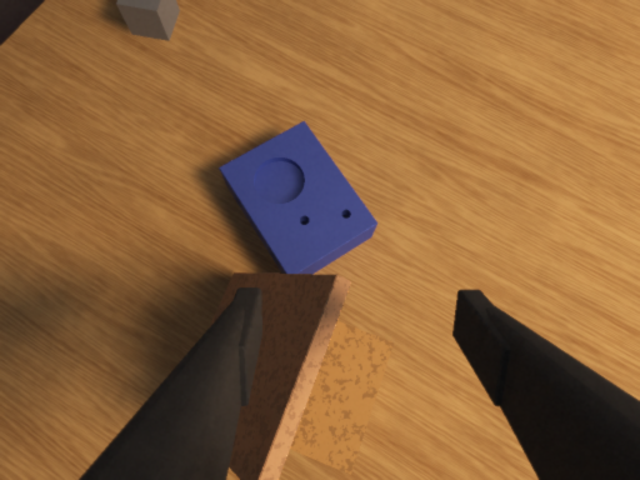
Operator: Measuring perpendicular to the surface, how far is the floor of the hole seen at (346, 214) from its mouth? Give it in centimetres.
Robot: 1.0
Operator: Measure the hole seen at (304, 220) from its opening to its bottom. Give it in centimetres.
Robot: 1.0
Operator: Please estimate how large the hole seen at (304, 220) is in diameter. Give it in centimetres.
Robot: 0.6
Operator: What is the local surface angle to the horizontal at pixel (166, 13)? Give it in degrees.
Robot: 90
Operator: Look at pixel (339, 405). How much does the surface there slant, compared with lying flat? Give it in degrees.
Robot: 0
